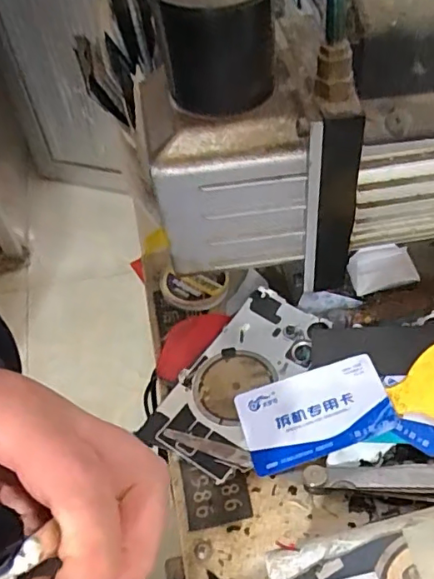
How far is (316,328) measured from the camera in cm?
34.9

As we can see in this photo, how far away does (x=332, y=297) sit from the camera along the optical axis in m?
0.36

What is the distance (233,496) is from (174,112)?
8.09 inches

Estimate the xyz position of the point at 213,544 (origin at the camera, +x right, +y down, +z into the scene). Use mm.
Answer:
(-2, 137, 281)

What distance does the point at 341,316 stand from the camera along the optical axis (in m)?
0.36

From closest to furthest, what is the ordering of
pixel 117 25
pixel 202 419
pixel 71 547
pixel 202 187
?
pixel 71 547, pixel 202 187, pixel 202 419, pixel 117 25

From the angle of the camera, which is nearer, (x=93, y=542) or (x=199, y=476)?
(x=93, y=542)

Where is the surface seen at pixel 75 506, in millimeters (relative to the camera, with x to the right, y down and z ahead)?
(-41, 64, 159)

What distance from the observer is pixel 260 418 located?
314 millimetres

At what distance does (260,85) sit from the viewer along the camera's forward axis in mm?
289

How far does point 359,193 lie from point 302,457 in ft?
0.50

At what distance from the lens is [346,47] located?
0.26 metres

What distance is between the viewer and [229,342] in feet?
1.18

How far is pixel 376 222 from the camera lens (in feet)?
1.06

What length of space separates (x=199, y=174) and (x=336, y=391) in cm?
14.2

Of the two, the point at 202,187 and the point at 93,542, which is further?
the point at 202,187

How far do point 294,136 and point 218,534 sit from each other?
212mm

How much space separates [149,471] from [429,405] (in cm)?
17.7

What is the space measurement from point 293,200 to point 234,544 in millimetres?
189

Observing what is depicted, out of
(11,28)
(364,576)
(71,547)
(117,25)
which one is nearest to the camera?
(71,547)

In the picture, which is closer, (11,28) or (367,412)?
(367,412)

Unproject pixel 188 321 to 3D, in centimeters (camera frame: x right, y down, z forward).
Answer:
(-1.8, 2.3, 38.2)

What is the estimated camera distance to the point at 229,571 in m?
0.27
